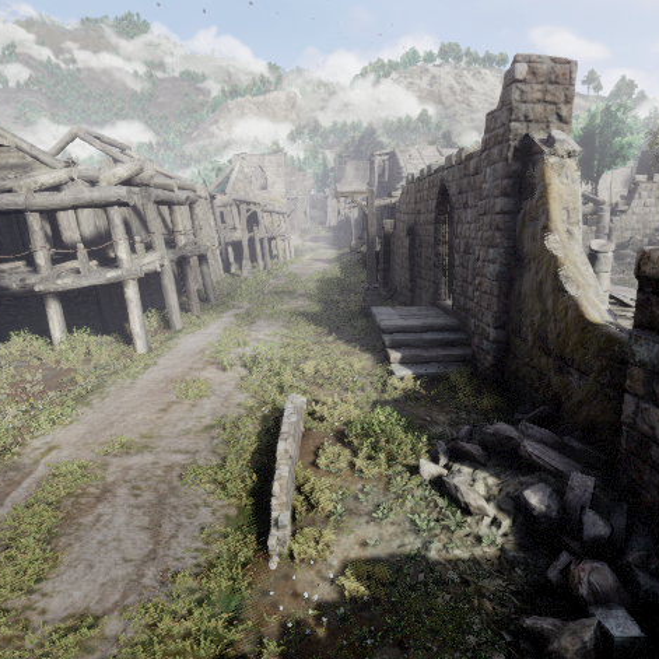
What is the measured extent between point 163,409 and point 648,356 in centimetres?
864

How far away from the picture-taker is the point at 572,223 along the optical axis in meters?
8.36

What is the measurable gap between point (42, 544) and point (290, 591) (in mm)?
3374

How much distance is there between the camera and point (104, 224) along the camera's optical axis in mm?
16185

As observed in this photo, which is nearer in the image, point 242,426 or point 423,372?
point 242,426

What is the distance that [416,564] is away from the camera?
575 centimetres

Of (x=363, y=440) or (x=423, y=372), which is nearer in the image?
(x=363, y=440)

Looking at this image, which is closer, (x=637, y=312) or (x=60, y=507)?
(x=637, y=312)

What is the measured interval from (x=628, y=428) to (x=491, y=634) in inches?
121

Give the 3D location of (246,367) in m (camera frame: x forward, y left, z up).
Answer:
(11.67, 2.13, -0.97)

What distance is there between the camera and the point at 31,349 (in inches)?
553

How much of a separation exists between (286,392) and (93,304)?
933cm

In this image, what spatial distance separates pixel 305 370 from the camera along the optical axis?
37.6 ft

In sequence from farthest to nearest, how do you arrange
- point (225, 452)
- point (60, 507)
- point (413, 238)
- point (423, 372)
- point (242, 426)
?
point (413, 238) → point (423, 372) → point (242, 426) → point (225, 452) → point (60, 507)

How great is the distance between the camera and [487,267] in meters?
10.3

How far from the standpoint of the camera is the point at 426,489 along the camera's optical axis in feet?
23.3

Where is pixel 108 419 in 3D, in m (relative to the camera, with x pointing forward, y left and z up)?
(9.21, 4.49, -1.81)

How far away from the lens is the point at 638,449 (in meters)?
5.63

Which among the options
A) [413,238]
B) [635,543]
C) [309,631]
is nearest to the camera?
[309,631]

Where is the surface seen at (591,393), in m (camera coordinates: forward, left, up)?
(6.96, -4.10, -1.00)

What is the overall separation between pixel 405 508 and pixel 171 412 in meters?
5.36

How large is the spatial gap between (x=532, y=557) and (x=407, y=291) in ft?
46.0

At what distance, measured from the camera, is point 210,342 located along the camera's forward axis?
45.0ft
